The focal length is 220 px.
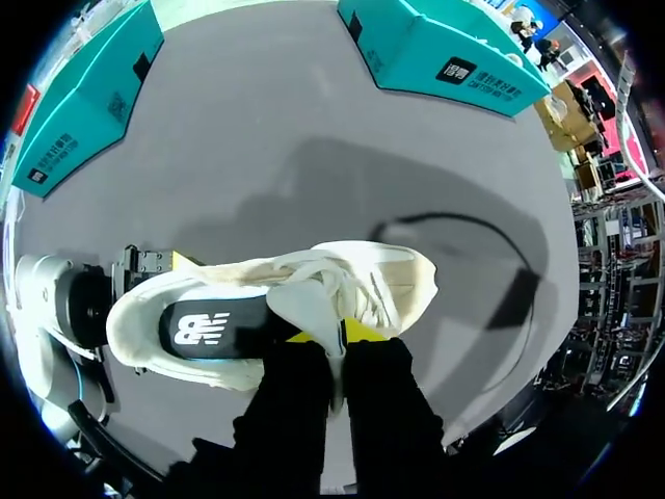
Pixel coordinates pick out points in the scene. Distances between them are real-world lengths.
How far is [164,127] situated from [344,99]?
10.01 inches

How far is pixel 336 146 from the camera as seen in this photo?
0.795ft

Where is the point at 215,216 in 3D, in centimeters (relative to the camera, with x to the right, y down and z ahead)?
(-13.0, -2.4, 21.0)

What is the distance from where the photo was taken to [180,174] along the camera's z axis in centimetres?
20.5

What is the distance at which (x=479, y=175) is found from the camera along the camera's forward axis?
0.922ft

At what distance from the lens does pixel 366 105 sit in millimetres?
257

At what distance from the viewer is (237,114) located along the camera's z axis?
0.225 meters

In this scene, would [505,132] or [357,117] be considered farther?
[505,132]

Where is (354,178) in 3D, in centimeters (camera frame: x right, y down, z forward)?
(2.0, -6.9, 24.2)

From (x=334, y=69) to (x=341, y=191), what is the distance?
0.666 feet

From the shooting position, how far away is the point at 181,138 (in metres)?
0.208

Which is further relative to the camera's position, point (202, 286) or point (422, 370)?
point (422, 370)

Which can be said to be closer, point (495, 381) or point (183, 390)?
point (183, 390)

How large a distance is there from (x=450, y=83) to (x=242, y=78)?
31.3 cm

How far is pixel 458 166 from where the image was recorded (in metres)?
0.274

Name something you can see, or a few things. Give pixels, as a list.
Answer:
- pale padded tongue [310, 296]

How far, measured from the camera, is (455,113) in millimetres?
289

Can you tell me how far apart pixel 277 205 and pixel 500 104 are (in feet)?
1.504
